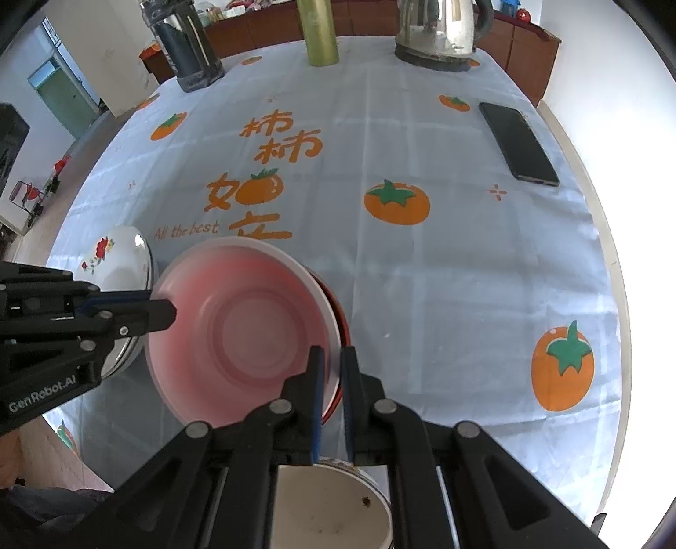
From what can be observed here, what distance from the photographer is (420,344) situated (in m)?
0.20

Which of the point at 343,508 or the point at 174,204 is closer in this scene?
the point at 343,508

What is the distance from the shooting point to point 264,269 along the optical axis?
6.17 inches

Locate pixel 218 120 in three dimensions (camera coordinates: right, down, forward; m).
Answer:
(-0.196, -0.260, 0.365)

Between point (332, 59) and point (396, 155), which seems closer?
point (396, 155)

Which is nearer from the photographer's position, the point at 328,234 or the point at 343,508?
the point at 343,508

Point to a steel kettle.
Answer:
[438, 26]

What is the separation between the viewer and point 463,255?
222 millimetres

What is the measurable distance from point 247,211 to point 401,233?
15.8cm

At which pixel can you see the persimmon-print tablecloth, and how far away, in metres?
[447,259], 0.222 metres

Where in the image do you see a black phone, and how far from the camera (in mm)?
[517, 142], 268 mm

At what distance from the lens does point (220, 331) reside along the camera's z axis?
171 millimetres

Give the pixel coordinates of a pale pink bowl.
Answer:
(248, 329)

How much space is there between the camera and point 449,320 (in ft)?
0.66

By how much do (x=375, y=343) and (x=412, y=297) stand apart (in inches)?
1.87

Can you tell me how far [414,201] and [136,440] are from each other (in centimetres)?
38.1

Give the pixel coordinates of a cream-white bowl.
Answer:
(328, 514)

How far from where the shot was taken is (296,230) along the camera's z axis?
251mm

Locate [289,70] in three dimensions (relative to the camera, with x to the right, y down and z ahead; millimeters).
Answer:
(-92, -412, 419)

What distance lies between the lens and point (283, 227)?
25.4 centimetres

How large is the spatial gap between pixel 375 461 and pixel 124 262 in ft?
1.07

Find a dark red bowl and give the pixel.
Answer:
(345,333)

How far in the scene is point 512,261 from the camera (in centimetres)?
21.3
